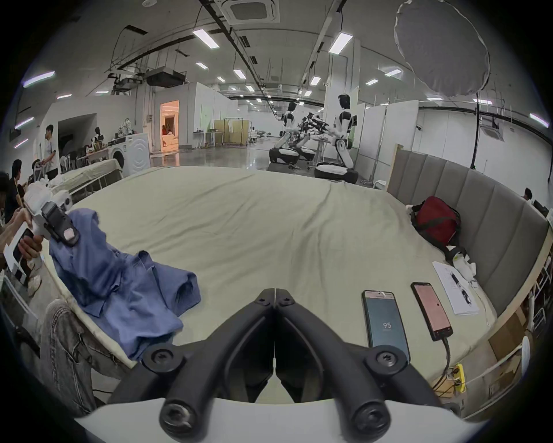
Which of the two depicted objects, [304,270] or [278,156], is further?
[278,156]

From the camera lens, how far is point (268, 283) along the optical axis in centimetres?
29.5

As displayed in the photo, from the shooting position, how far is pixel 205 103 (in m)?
5.548

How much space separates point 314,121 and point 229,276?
244.6 cm

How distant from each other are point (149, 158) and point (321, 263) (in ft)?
11.068

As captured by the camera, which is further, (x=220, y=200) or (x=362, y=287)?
(x=220, y=200)

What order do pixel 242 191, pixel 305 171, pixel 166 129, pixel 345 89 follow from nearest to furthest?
pixel 242 191, pixel 305 171, pixel 345 89, pixel 166 129

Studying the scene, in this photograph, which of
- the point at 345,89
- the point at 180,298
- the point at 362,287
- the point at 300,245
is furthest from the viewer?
the point at 345,89

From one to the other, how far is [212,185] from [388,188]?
1.174 metres

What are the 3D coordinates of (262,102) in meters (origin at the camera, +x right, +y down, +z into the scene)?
(-0.654, -5.573, 6.332)

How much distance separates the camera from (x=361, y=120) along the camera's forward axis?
3.272m

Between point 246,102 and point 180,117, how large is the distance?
10.104 ft

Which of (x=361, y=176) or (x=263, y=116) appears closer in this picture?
(x=361, y=176)

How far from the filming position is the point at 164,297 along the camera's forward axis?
0.687 feet

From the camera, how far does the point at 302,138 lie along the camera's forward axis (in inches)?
176.67

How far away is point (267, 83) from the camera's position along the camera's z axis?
19.759 feet

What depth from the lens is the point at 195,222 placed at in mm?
445

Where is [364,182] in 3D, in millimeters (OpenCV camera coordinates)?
(1829, -803, 3017)

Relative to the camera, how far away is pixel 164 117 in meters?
5.325

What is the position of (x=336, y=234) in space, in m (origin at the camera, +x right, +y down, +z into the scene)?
(0.178, 0.039, 0.463)

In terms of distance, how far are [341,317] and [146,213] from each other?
64.9cm

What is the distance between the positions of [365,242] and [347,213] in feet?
0.625

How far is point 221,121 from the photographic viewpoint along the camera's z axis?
6389mm
